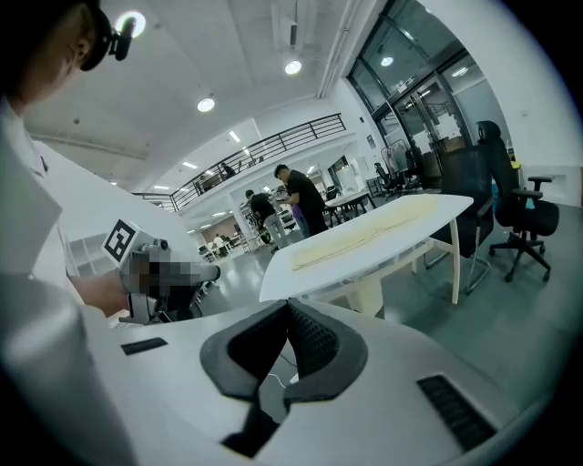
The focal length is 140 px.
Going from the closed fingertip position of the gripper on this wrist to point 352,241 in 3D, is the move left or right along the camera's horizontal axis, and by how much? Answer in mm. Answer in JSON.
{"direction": "right", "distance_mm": 318}

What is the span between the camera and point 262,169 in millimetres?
4743

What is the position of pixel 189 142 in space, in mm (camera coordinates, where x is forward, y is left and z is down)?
(4262, 3973, -3515)

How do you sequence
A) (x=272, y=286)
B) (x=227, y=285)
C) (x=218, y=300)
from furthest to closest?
(x=227, y=285)
(x=218, y=300)
(x=272, y=286)

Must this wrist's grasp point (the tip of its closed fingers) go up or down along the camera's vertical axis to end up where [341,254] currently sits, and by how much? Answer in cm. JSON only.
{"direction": "down", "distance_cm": 5.7}

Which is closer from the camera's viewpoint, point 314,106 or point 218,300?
point 218,300

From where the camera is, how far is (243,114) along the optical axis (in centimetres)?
416.3

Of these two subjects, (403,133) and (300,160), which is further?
(300,160)

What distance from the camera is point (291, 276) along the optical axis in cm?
59.9

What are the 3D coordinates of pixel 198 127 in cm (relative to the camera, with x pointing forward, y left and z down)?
(383.0, 335.0, -376.8)

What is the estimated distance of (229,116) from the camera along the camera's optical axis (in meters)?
3.964

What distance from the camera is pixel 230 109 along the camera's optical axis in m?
3.718

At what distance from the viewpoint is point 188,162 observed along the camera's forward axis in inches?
239.71

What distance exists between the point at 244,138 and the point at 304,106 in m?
3.694

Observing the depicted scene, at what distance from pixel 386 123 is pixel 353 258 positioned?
5.273 meters

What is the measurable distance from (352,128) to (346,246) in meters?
5.809

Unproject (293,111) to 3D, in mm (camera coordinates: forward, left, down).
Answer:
(4555, -184, -4791)

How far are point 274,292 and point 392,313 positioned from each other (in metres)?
1.005

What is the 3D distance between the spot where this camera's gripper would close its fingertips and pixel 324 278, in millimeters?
416

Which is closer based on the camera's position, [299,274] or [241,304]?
[299,274]

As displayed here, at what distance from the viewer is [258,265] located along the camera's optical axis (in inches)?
134.97

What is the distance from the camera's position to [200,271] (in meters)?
0.184

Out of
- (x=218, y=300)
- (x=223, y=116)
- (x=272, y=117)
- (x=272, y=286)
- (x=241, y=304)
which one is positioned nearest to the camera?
(x=272, y=286)

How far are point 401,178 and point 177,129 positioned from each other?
7738 millimetres

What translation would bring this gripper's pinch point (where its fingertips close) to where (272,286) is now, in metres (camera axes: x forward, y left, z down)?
(0.470, 0.065, 0.194)

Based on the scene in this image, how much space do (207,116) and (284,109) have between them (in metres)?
2.990

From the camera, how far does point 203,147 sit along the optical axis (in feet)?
18.805
